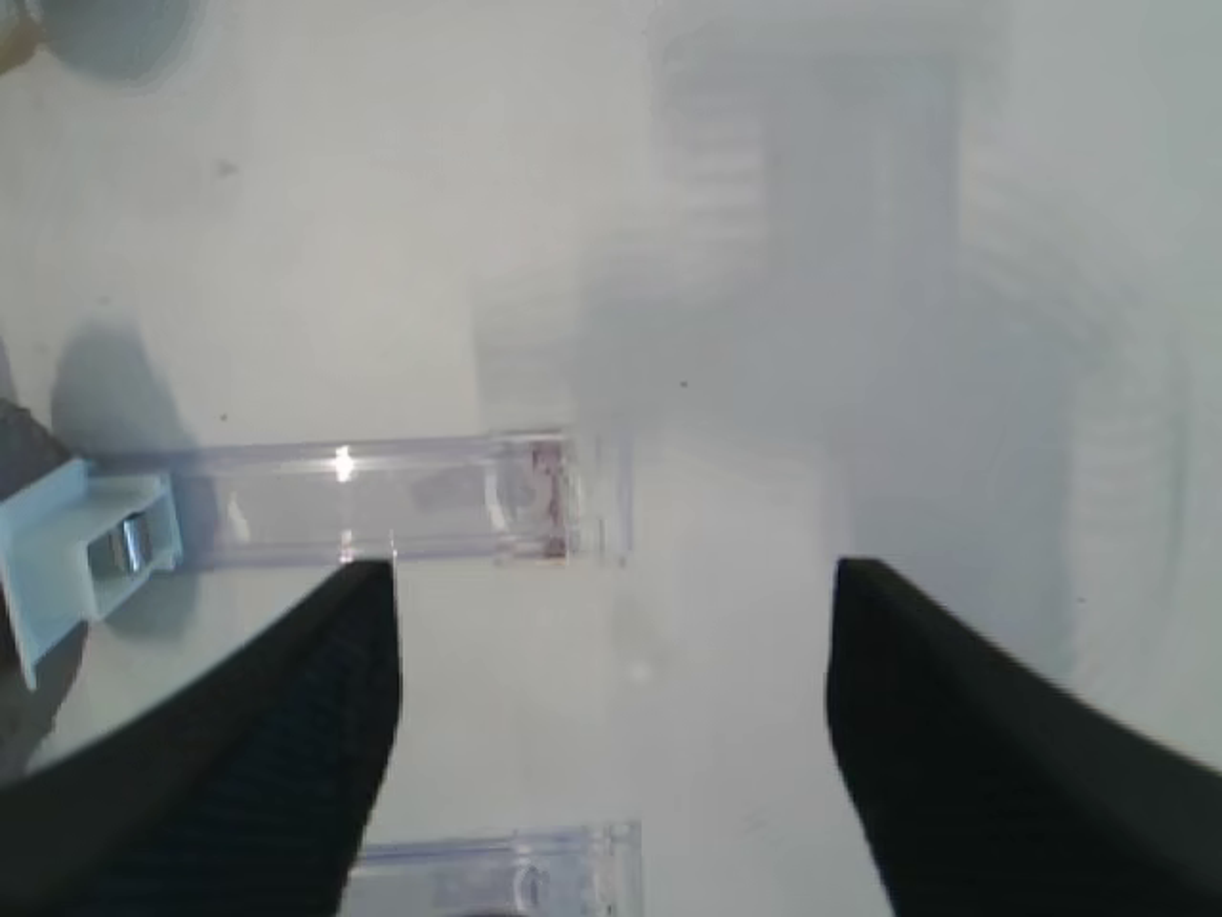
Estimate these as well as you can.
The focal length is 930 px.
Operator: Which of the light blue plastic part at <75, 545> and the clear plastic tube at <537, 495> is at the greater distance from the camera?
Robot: The clear plastic tube.
